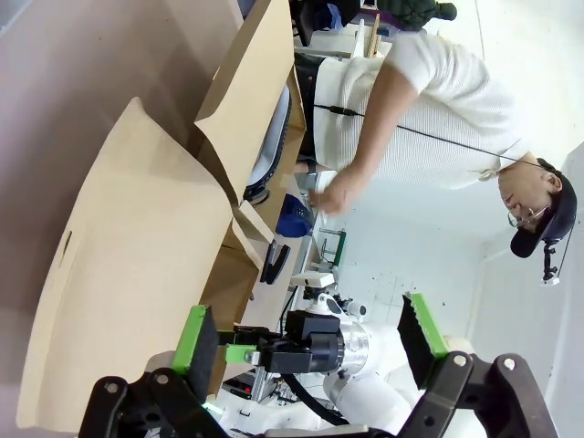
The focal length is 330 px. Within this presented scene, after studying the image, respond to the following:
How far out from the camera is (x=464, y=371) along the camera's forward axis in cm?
8.5

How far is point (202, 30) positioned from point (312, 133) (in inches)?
21.41

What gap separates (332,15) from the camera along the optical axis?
203.5 centimetres

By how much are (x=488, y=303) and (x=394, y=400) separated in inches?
131.01

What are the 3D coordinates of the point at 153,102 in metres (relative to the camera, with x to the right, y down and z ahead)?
(-0.146, -0.128, 0.314)

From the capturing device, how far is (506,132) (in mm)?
675

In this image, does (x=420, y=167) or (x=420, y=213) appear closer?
(x=420, y=167)

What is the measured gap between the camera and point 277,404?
7.443 feet

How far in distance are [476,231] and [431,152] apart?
3248 millimetres

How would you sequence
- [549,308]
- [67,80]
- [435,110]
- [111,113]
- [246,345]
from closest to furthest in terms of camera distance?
[67,80]
[111,113]
[246,345]
[435,110]
[549,308]

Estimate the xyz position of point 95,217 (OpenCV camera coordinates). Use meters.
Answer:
(-0.128, -0.004, 0.190)

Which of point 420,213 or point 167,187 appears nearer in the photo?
point 167,187

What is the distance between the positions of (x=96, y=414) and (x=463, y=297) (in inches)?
153.81

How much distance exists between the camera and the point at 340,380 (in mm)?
484

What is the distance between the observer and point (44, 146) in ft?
0.654

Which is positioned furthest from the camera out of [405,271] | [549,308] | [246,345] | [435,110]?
[405,271]

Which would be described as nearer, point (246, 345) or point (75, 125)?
point (75, 125)

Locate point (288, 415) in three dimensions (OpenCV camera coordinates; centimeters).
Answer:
(-1.0, 60.9, 93.1)

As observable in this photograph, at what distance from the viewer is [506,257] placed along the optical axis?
9.942 feet

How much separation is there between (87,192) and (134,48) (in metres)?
0.170

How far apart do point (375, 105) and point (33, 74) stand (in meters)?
0.632

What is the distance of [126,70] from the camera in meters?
0.262

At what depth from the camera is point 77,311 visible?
0.581 ft
